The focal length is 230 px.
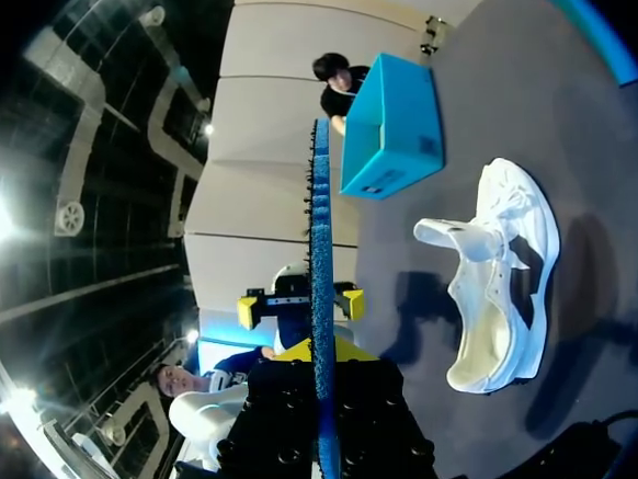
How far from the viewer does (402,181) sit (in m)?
0.54

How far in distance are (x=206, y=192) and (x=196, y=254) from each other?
521mm

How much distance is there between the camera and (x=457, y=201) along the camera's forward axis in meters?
0.37

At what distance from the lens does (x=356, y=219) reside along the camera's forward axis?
5.849 ft

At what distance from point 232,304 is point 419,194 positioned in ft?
6.14

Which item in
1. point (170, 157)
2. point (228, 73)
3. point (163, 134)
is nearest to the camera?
point (228, 73)

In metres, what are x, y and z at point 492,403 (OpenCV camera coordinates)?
(0.251, 0.234, 0.196)

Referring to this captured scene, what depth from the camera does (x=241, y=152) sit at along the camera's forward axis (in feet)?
6.16

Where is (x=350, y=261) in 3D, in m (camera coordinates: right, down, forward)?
(0.243, 0.170, 1.783)

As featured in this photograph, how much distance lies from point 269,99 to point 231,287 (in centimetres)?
166.4

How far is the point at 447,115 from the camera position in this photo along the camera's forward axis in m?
0.39

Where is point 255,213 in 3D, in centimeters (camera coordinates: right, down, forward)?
(-48.2, -20.4, 171.8)

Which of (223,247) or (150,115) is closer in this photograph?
(223,247)

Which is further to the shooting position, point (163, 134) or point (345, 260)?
point (163, 134)

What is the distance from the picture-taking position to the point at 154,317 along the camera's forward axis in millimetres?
4313

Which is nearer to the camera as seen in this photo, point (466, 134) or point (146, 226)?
point (466, 134)

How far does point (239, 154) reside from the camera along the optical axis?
1879 mm

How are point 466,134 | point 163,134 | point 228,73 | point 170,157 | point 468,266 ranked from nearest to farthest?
1. point 468,266
2. point 466,134
3. point 228,73
4. point 163,134
5. point 170,157

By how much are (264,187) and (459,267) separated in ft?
5.75

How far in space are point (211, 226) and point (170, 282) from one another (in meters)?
4.58

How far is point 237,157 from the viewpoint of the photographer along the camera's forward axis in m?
1.89

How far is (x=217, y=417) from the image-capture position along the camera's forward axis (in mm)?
338

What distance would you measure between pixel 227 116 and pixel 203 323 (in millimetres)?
1918
